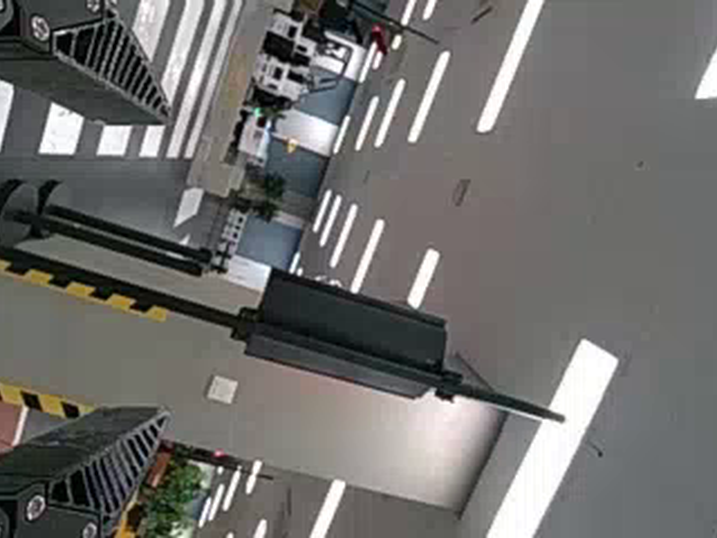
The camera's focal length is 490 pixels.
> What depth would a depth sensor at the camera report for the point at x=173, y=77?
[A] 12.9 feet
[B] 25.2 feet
[A] 12.9 feet
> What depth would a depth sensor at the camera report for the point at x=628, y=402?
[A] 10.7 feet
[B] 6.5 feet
[B] 6.5 feet
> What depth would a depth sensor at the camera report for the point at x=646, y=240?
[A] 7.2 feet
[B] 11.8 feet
[A] 7.2 feet
